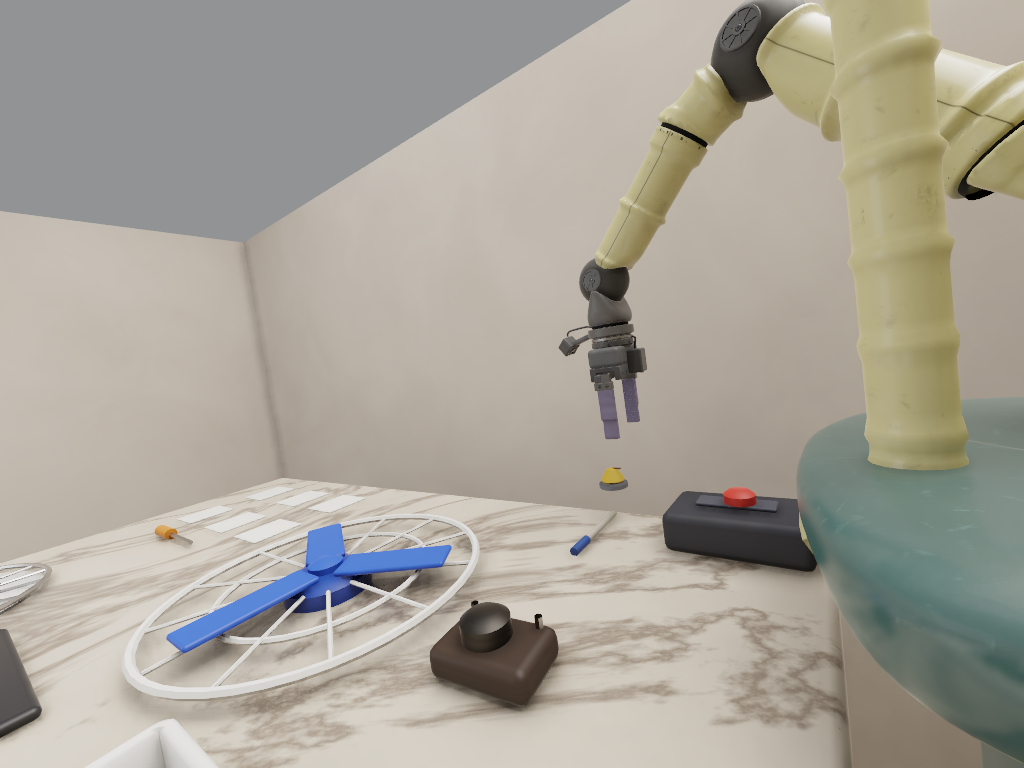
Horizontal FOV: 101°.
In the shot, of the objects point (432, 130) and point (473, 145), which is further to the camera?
point (432, 130)

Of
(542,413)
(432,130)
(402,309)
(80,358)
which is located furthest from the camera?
(80,358)

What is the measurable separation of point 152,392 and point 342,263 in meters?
0.873

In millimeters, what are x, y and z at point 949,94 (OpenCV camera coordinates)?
(339, -224, 330)

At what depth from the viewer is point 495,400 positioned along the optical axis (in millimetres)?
1173

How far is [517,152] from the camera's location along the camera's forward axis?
1034 mm

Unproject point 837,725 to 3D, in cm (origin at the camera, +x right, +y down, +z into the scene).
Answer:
(21.7, 22.7, 28.4)

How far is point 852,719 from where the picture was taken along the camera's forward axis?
2.576ft

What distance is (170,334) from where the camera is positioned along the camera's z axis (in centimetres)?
163.7

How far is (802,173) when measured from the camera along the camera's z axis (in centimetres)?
72.5

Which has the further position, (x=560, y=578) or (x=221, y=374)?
(x=221, y=374)

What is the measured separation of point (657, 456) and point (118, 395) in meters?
1.803

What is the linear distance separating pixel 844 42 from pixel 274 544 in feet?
2.874

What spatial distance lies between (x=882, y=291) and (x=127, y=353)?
2.050 m

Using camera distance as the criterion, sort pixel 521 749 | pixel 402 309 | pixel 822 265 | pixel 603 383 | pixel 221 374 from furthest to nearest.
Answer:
pixel 221 374 > pixel 402 309 > pixel 822 265 > pixel 603 383 > pixel 521 749

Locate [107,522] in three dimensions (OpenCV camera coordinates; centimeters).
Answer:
(-138.1, 47.3, 145.4)

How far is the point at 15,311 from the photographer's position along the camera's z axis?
1.324 m

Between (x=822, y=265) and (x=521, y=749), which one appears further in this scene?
(x=822, y=265)

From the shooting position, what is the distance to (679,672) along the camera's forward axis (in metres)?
0.345

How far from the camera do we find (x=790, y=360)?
769 mm

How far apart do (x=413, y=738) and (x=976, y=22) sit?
108.9 cm

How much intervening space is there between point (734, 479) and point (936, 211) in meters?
0.705

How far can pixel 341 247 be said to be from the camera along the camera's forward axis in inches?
58.21
